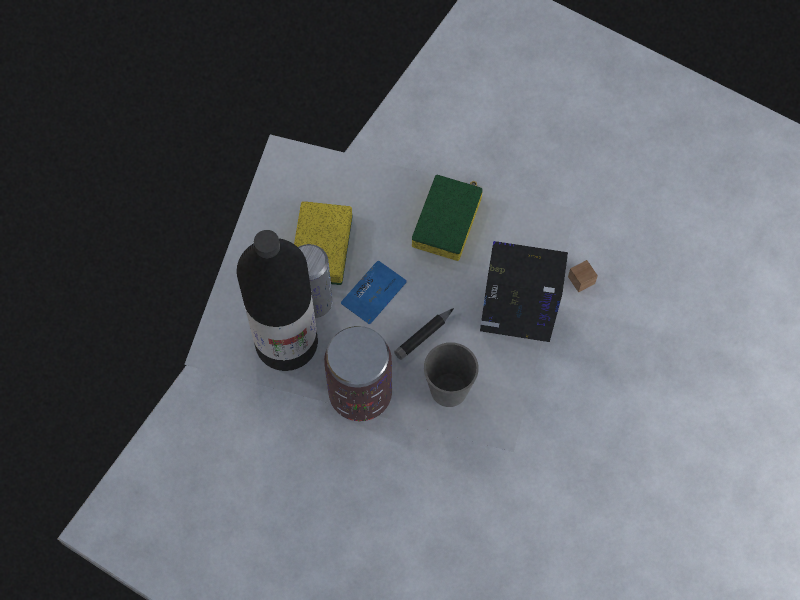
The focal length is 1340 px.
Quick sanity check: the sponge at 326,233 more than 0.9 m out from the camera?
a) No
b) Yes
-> b) Yes
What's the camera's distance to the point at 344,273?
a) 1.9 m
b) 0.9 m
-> a) 1.9 m
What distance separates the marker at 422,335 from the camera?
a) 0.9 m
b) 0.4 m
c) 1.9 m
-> c) 1.9 m
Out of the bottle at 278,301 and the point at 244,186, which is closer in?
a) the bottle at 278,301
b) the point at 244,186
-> a) the bottle at 278,301
